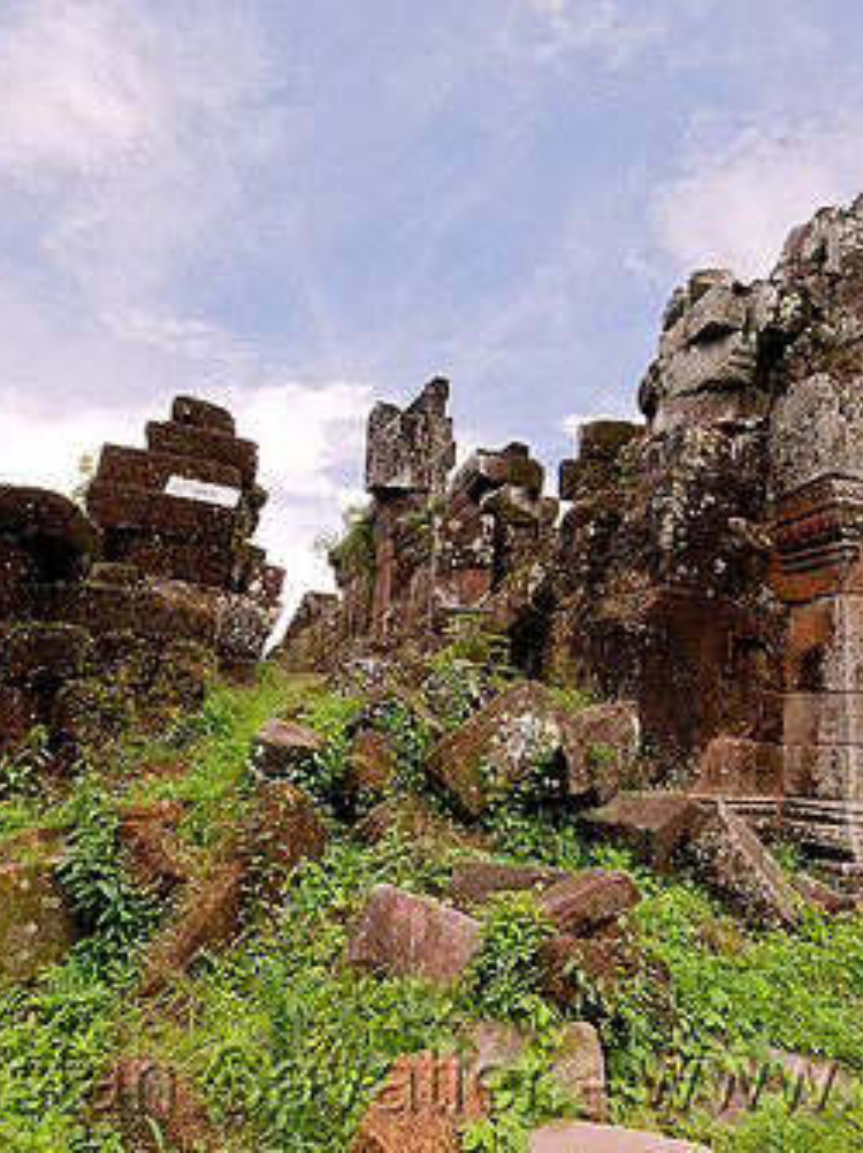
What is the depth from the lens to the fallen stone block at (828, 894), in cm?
452.3
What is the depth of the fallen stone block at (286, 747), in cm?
405.5
